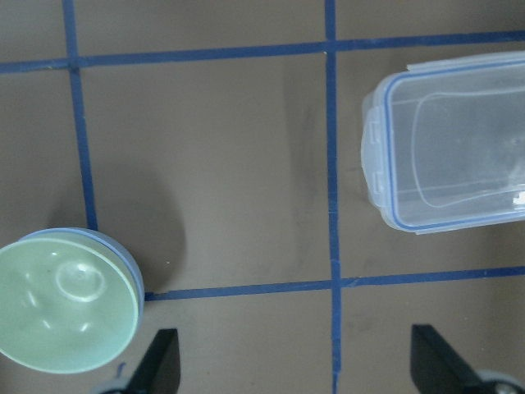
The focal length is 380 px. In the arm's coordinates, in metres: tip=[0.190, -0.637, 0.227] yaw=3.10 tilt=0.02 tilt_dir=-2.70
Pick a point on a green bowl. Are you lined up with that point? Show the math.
Green bowl: pixel (70, 311)
Going straight down, the gripper lands at: (271, 230)
Gap right in the picture ~ -0.213 m
Gap up in the picture ~ -0.082 m
Picture right, in the arm's axes = (cos(yaw), sin(yaw)) = (cos(3.10), sin(3.10)) = (-0.999, 0.042)
Picture up, in the arm's axes = (-sin(yaw), cos(yaw)) = (-0.042, -0.999)
Move = gap right * picture right + gap up * picture up = -0.213 * (-0.999, 0.042) + (-0.082) * (-0.042, -0.999) = (0.216, 0.073) m
Target = tip + move = (0.190, -0.637) + (0.216, 0.073) = (0.406, -0.564) m
Distance to move = sqrt(0.216**2 + 0.073**2) = 0.228 m
Lined up (within 0.02 m)? 0.228 >= 0.02, so no
